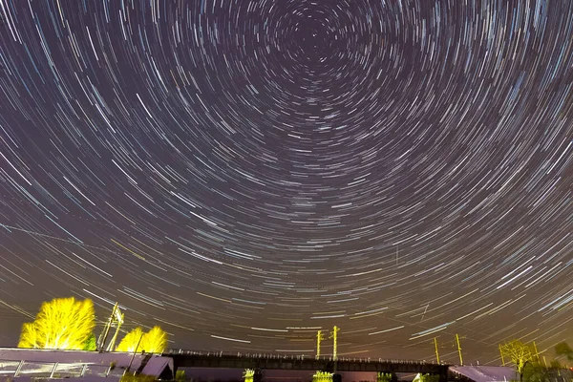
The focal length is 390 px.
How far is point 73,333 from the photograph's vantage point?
57.1 meters

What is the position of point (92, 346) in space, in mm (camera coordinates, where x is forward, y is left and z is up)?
(66812, 33709, -26918)

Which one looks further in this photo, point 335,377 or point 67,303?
point 335,377

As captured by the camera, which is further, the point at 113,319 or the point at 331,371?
the point at 331,371

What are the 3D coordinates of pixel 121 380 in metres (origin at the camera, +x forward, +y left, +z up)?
(37.44, 16.01, -18.42)

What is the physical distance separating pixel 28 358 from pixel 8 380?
9.55m

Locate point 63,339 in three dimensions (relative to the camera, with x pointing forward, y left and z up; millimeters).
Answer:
(56094, 32473, -21626)

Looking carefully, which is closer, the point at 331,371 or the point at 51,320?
the point at 51,320

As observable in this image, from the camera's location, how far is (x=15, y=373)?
105ft

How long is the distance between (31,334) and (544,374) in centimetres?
7095

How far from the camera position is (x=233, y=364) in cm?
7050

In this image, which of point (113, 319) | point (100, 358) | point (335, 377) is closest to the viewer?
point (100, 358)

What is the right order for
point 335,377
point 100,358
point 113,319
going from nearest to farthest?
1. point 100,358
2. point 113,319
3. point 335,377

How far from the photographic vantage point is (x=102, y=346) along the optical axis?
4531 centimetres

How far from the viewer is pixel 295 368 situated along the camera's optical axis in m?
73.8

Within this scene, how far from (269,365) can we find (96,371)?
131ft

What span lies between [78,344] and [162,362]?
14.2 metres

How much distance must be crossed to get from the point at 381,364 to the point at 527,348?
98.3ft

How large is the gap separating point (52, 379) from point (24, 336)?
99.9ft

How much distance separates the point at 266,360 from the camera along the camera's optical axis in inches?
2840

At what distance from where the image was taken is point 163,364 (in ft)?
174

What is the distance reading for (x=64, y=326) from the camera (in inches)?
2233

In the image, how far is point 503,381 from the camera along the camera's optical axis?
6169cm
